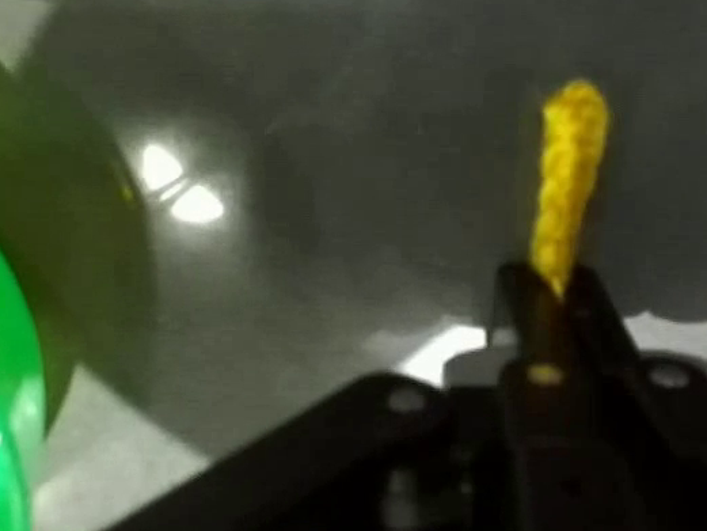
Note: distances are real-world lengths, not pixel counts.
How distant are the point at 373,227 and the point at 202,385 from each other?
4.2cm

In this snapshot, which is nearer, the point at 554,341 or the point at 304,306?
the point at 554,341

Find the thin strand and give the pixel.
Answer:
(573, 151)

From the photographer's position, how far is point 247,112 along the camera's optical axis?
161mm

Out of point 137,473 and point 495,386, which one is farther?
point 137,473

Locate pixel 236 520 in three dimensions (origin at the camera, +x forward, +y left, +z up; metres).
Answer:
(0.099, 0.011, -0.025)

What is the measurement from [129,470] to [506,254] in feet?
0.26

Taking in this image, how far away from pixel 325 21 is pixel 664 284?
7.2 cm

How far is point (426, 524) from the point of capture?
123 mm

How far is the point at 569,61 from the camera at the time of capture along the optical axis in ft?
0.51

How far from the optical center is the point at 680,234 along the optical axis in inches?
6.50

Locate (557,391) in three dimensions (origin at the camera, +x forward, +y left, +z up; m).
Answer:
(0.124, -0.025, -0.016)

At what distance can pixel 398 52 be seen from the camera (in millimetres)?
157

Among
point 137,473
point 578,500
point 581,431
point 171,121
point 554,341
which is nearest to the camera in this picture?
point 578,500

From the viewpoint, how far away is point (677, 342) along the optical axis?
171 mm

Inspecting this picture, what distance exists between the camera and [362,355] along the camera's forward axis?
174 millimetres

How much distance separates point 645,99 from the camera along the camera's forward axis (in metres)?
0.16

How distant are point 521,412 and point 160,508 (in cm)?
4.4
